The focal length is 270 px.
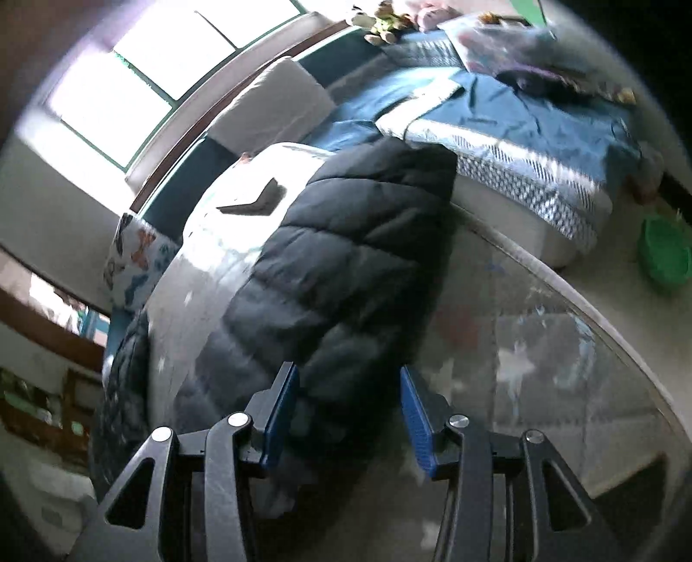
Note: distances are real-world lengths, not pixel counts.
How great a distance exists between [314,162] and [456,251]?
192mm

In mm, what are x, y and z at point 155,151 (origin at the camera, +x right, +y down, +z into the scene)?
(-1596, -1215, 1559)

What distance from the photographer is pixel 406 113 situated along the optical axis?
689mm

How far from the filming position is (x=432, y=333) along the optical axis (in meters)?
0.125

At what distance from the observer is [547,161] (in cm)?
37.6

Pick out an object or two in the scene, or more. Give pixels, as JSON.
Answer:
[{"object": "wide window", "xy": [143, 82]}]

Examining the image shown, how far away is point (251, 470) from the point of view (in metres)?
0.061

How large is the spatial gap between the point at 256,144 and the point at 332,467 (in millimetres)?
1481

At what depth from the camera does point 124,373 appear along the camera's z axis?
23.6 cm

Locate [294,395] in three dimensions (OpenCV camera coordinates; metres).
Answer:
(-0.021, 0.040, 0.103)

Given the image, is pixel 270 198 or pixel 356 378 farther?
pixel 270 198

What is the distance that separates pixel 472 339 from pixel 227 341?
12.8 centimetres

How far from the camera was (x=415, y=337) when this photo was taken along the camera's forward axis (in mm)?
129

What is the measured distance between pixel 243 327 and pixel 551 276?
0.531ft

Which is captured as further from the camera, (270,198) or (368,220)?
(270,198)

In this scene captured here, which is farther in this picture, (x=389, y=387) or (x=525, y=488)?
(x=389, y=387)

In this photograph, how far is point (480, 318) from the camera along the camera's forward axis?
0.379 ft

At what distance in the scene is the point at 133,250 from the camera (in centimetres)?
125.7
